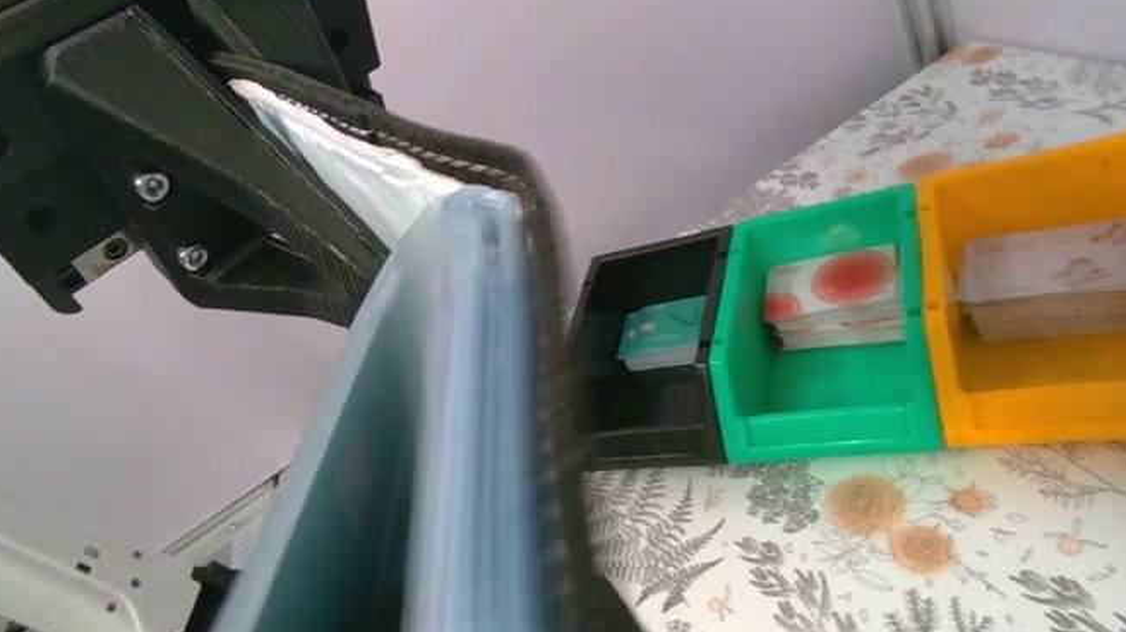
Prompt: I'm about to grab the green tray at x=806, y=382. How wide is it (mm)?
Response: 116

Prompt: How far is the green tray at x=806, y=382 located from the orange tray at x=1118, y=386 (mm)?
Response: 179

